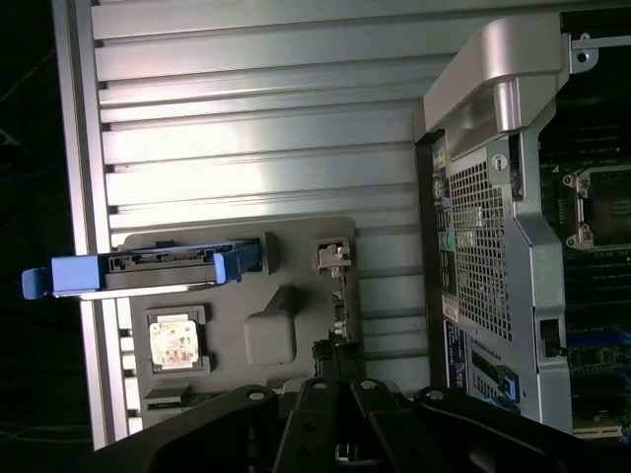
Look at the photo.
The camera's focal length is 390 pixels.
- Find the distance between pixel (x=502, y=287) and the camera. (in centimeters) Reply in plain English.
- In camera coordinates, pixel (x=502, y=287) has a depth of 23.4 centimeters.
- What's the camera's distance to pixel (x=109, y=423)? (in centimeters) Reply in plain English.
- From the look of it, pixel (x=109, y=423) is 37.5 centimeters from the camera.
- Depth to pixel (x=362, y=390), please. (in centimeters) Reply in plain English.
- Looking through the camera, pixel (x=362, y=390) is about 10.8 centimeters away.
